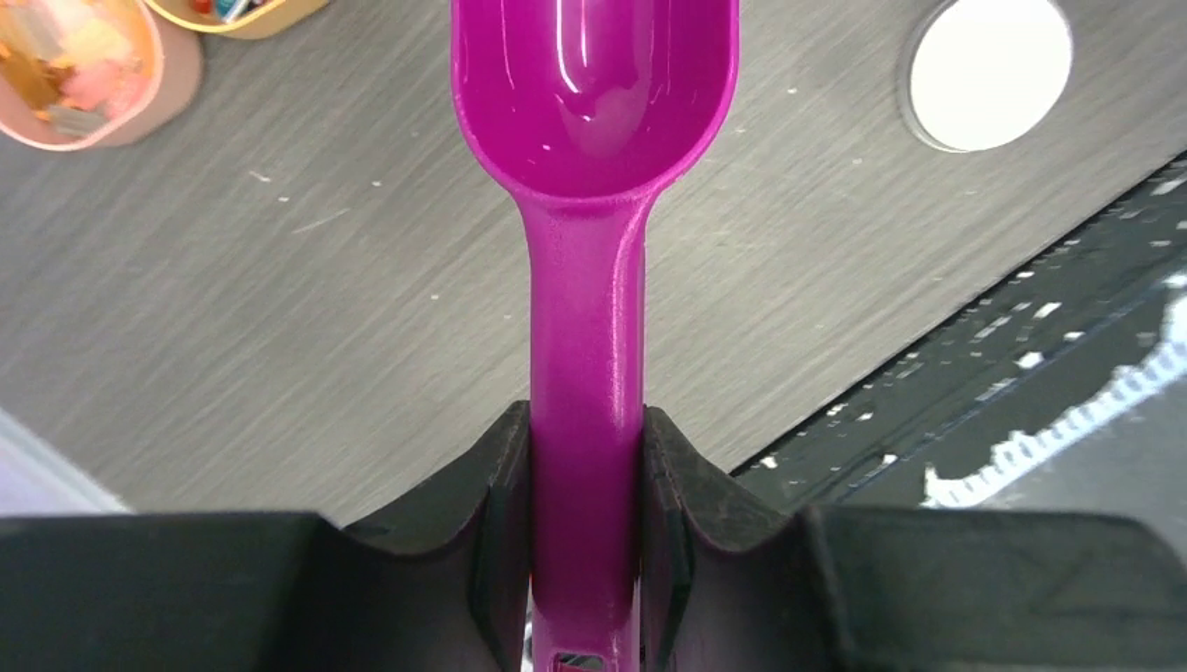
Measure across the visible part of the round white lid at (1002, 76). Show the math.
Physical size ≈ 9.0 cm
Edge pixels: (900, 76), (1068, 76)
Size in the image = 1068 - 900 = 168 px
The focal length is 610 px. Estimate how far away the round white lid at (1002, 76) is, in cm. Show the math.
Depth = focal length × physical size / size in the image = 610 × 9.0 / 168 = 32.7 cm
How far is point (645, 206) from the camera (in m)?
0.115
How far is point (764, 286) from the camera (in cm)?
37.0
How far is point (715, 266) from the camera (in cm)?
36.6
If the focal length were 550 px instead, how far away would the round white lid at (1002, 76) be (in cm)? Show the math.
Depth = focal length × physical size / size in the image = 550 × 9.0 / 168 = 29.5 cm
